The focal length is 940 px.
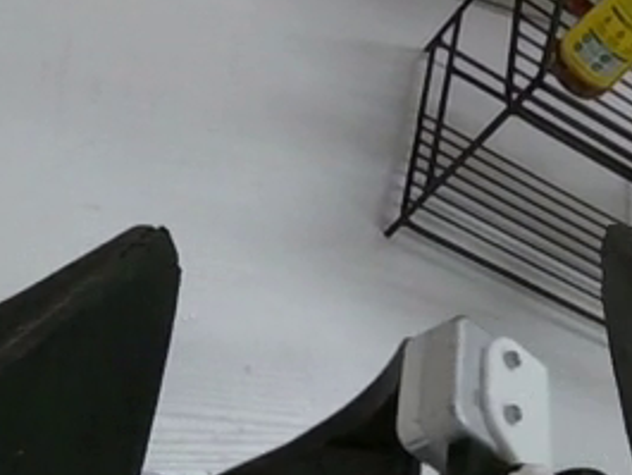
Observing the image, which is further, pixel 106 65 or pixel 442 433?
pixel 106 65

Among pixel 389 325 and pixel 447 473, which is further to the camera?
pixel 389 325

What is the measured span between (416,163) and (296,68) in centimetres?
10.8

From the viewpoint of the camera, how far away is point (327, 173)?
620mm

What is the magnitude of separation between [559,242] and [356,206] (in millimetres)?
176

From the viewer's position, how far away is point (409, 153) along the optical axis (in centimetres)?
66.7

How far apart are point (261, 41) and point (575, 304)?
0.29 m

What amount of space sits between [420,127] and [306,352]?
0.21 m

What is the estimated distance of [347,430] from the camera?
1.224 ft

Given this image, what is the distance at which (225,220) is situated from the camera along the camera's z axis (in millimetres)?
563

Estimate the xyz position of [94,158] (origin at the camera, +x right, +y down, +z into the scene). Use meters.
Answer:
(-0.124, -0.046, 0.543)

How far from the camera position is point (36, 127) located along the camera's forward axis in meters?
0.54

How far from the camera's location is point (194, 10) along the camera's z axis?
63.9 centimetres

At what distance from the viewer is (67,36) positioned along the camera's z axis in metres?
0.58

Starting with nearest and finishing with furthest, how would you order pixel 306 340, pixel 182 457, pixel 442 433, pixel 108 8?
pixel 442 433
pixel 182 457
pixel 306 340
pixel 108 8

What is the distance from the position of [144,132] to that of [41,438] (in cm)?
47.8

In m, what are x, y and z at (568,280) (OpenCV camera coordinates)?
(0.186, 0.032, 0.677)

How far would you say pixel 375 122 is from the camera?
2.182 ft

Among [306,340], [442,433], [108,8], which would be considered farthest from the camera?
[108,8]

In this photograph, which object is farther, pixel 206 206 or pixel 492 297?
pixel 492 297

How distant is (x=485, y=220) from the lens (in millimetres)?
665

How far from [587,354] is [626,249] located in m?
0.54

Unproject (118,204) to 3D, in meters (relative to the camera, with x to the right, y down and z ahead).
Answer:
(-0.109, -0.020, 0.535)
